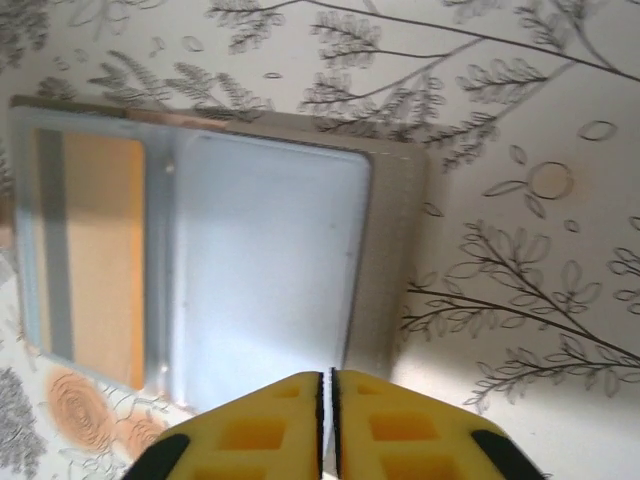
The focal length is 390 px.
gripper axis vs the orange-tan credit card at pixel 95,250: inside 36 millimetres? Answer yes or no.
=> no
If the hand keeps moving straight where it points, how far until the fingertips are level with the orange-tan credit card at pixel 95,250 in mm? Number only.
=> 56
